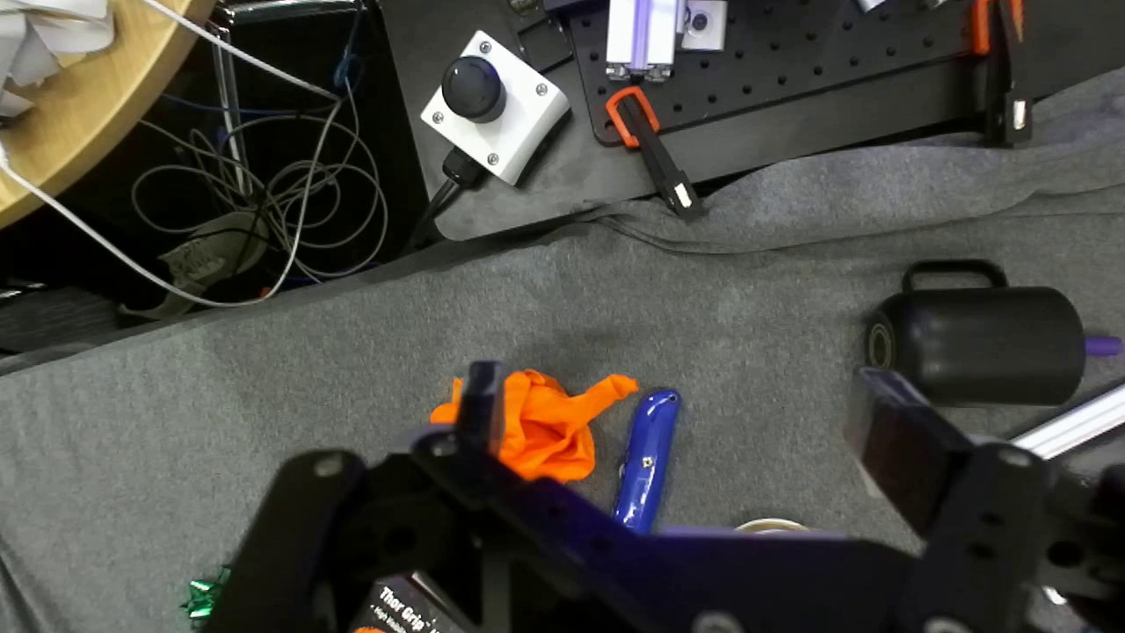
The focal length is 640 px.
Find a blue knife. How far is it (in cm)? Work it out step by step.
Position in the image: (649, 457)
Edge pixels: (625, 455), (668, 463)
Span in the image = √((668 − 625)² + (463 − 455)²) = 44 px
Actual span ≈ 3.4 cm
Depth = focal length × actual span / span in the image = 640 × 3.4 / 44 = 49.5 cm
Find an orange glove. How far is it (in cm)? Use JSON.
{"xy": [549, 426], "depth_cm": 47.7}
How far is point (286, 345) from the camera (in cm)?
55.9
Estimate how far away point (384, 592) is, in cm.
50.5
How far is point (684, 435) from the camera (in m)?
0.524
